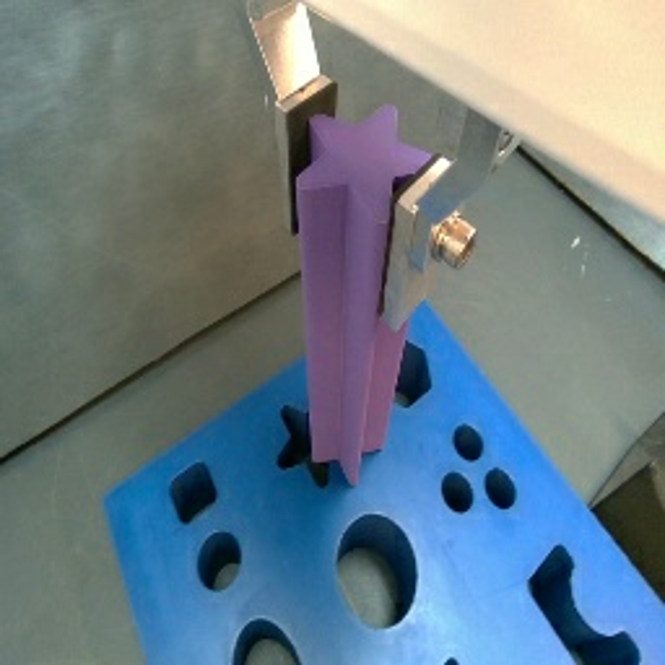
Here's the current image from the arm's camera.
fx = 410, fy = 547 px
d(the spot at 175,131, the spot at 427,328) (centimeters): 21.7
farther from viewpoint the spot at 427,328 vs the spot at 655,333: spot at 655,333
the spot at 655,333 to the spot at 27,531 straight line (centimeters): 51.0
